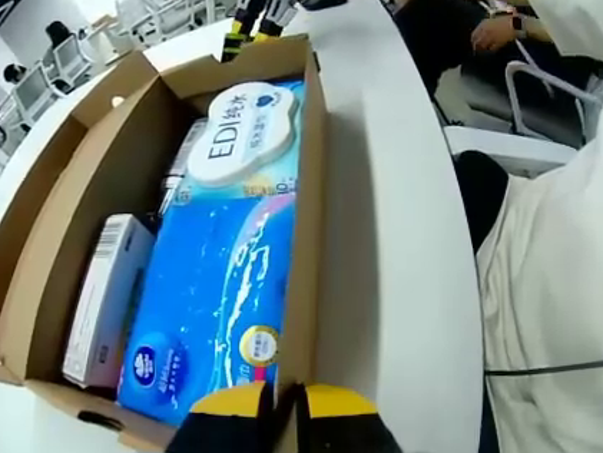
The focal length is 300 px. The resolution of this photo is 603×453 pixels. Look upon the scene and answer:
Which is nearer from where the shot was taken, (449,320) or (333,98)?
(449,320)

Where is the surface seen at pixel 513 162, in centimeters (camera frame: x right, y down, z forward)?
(29.1, -9.3, 33.2)

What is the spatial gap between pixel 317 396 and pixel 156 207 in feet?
0.67

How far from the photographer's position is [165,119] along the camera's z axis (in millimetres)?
257

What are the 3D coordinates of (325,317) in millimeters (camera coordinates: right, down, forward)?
(16, 58, 187)

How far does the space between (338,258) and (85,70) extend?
3971 mm

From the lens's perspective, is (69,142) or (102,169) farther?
(69,142)

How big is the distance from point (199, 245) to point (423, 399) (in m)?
0.16

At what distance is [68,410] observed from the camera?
3.52 inches

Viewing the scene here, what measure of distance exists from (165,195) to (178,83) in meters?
0.12

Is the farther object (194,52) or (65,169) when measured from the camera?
(194,52)

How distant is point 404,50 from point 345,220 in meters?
0.30

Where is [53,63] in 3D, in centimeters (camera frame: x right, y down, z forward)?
(-260.7, -187.4, 206.8)

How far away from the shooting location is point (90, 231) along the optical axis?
0.17 m

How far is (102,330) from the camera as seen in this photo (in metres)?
0.14

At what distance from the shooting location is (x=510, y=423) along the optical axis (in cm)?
16.6

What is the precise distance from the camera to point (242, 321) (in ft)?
0.43

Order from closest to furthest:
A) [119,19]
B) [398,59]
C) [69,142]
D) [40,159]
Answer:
[40,159]
[69,142]
[398,59]
[119,19]

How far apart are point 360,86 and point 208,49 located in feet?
1.20

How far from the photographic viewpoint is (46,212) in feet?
0.69

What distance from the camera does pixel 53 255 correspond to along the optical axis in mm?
144

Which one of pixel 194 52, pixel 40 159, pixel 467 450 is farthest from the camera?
pixel 194 52

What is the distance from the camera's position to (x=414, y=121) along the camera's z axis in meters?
0.27
